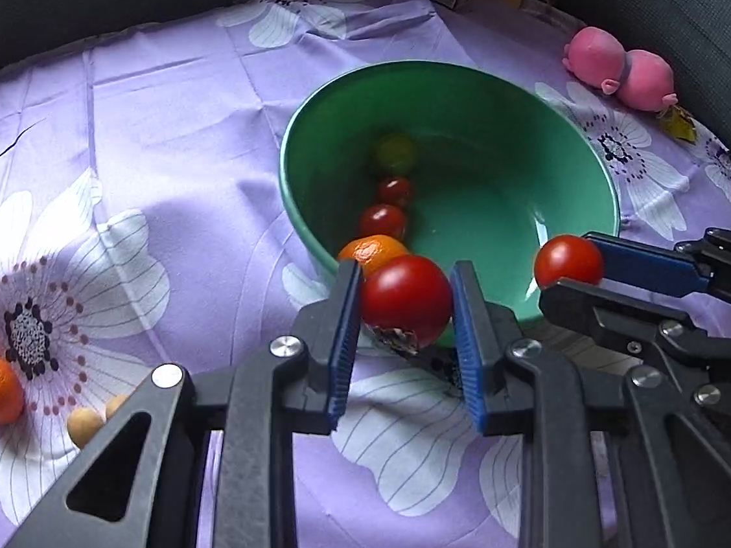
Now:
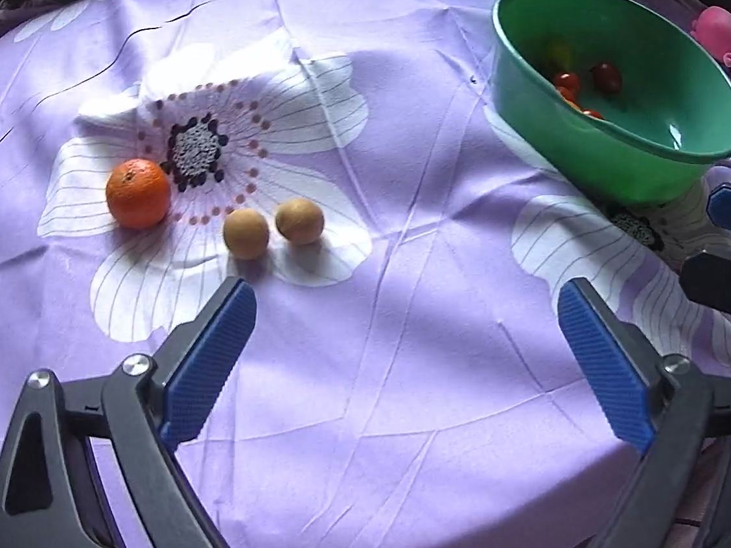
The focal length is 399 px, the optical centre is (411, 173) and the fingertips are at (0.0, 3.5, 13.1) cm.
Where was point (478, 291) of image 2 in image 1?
[304, 481]
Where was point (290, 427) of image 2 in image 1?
out of view
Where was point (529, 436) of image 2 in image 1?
out of view
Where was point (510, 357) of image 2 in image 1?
[346, 542]
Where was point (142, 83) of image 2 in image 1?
out of view
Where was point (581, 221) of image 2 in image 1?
[402, 406]
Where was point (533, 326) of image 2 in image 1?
[363, 514]
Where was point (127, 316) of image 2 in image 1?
[26, 508]
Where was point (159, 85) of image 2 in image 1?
out of view
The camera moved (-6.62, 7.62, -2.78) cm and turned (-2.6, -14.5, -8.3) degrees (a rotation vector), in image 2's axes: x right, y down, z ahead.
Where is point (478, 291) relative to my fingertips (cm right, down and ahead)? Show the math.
In image 1: (304, 481)
Lens distortion: too large to triangulate
Depth by eye ≈ 18.8 cm
Right of the camera ≈ 3.3 cm
Down from the camera ≈ 5.8 cm
Offset = (right, down, depth) − fingertips = (3.3, 5.8, 18.8) − (0.0, 3.5, 13.1) = (3.3, 2.3, 5.7) cm
Between the fingers? no
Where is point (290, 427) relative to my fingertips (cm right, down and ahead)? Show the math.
In image 1: out of view, so can't triangulate
Depth by eye ≈ 14.2 cm
Right of the camera ≈ -5.3 cm
Down from the camera ≈ 11.1 cm
Offset = (right, down, depth) − fingertips = (-5.3, 11.1, 14.2) − (0.0, 3.5, 13.1) = (-5.3, 7.6, 1.1) cm
Between the fingers? no
